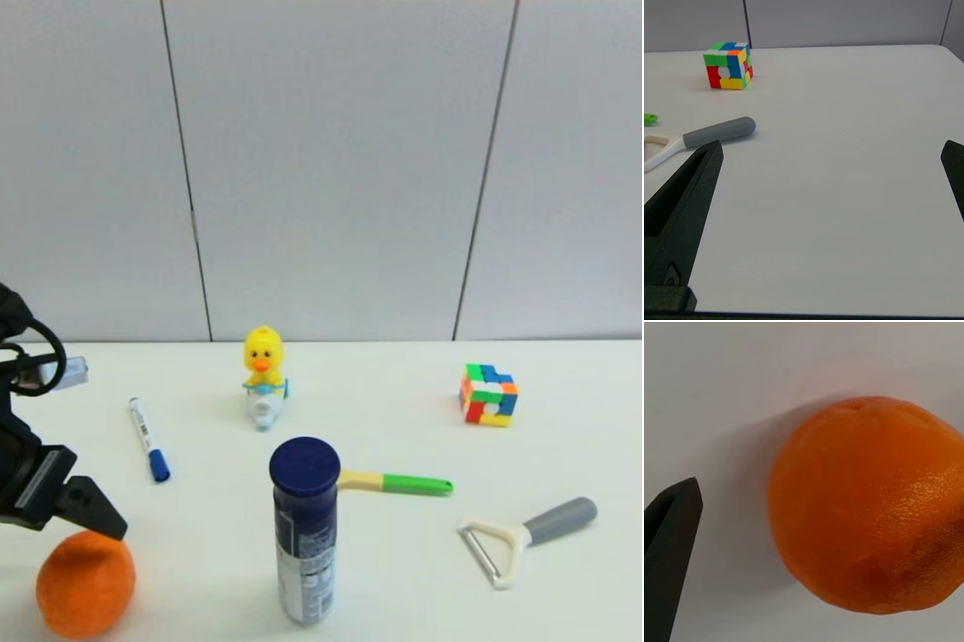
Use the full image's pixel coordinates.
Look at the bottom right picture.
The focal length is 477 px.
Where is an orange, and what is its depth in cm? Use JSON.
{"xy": [881, 503], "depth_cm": 13.3}
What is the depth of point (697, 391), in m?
0.17
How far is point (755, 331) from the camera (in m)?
0.17
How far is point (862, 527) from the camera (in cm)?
13.4
